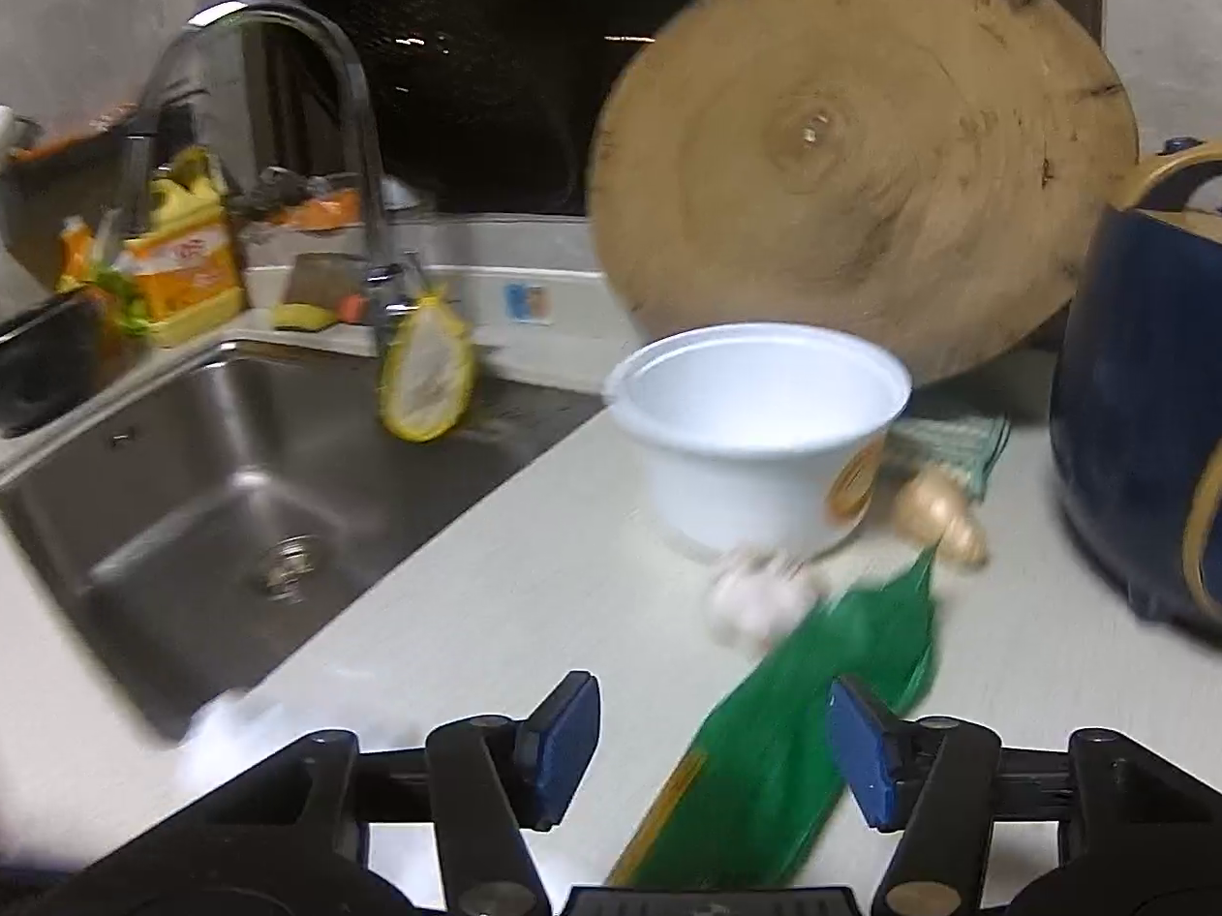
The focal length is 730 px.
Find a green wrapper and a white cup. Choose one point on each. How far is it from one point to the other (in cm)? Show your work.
Green wrapper: at (799, 754), depth: about 24.1 cm
White cup: at (760, 454), depth: about 29.6 cm
Gap across the image: about 10.9 cm
Depth gap = 29.6 - 24.1 = 5.5 cm
Distance = sqrt(gap across the image^2 + depth gap^2) = sqrt(10.9^2 + 5.5^2) = 12.2 cm
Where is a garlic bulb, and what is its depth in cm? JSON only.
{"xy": [755, 604], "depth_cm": 29.1}
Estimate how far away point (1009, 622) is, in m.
0.31
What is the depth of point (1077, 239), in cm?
35.1
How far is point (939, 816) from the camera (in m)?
0.07
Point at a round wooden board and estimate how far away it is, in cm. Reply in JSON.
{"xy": [867, 183], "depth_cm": 40.8}
